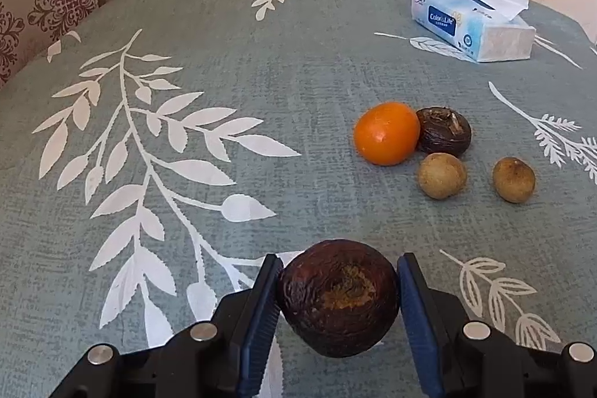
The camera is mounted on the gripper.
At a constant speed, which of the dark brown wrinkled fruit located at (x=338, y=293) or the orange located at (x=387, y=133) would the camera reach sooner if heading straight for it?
the dark brown wrinkled fruit
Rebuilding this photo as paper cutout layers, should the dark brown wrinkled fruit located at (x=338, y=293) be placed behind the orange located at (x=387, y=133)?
no
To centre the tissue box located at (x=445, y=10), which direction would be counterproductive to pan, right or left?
left
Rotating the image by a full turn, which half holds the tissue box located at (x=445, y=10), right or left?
right
